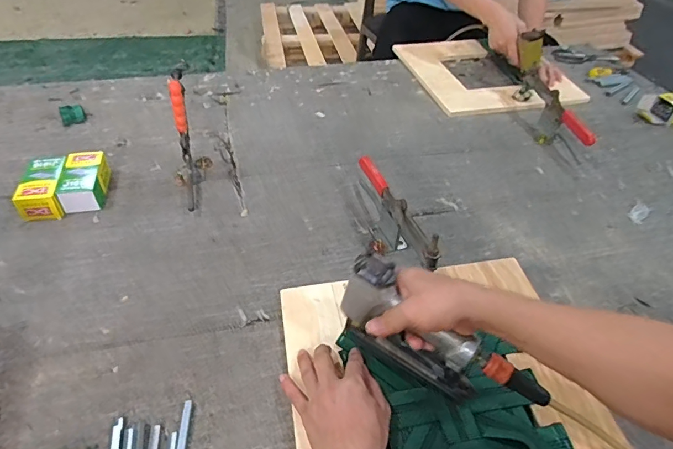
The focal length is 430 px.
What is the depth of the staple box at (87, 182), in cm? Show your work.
Endpoints: (83, 151), (83, 212)
Actual size ≈ 11.5 cm
Size in the image = 212 - 151 = 61 px
Depth = focal length × actual size / size in the image = 430 × 11.5 / 61 = 81.1 cm
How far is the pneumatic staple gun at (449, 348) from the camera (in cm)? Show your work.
Endpoints: (361, 254), (544, 406)
Actual size ≈ 28.8 cm
Size in the image = √((544 - 361)² + (406 - 254)²) = 238 px
Depth = focal length × actual size / size in the image = 430 × 28.8 / 238 = 52.0 cm
